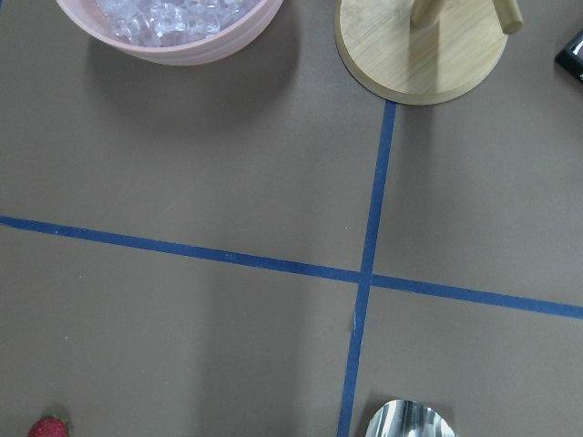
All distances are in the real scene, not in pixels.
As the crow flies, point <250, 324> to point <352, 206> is 14.0 centimeters.
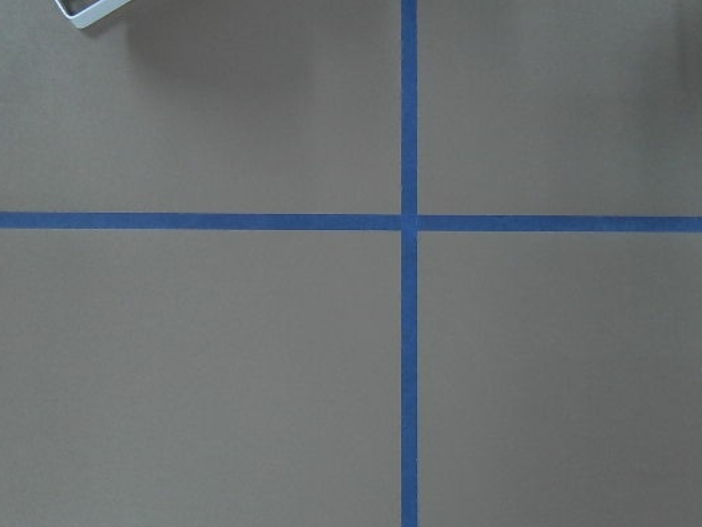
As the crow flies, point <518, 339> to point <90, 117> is 29.5 centimeters.
